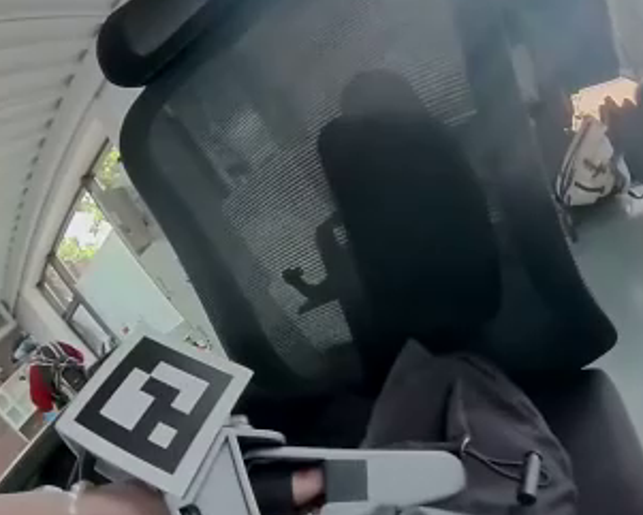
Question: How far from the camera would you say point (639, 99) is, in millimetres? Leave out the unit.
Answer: 1182

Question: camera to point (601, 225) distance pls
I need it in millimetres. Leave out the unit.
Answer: 1343

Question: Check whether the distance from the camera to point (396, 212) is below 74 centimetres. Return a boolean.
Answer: true

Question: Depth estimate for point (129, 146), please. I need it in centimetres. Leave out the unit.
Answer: 49.1

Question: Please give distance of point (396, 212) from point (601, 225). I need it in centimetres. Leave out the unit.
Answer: 172.0

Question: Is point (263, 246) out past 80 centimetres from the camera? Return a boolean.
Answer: false

